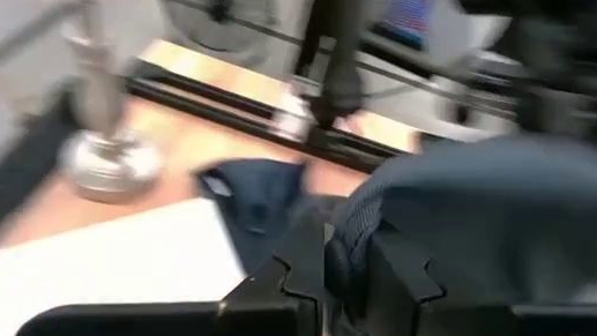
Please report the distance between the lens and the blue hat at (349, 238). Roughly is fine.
I'd estimate 91 millimetres.

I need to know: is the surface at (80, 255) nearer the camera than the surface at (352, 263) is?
No.

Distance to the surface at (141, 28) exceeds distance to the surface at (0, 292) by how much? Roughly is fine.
The gap is 1801 millimetres.

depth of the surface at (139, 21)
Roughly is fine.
I'd estimate 2165 millimetres.

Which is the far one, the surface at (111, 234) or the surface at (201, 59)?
The surface at (201, 59) lies farther out.

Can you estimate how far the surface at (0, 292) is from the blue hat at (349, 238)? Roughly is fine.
That's roughly 379 millimetres.

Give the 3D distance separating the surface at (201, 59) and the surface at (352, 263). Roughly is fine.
Straight line: 791 millimetres.

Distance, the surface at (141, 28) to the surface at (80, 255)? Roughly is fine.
approx 2095 millimetres

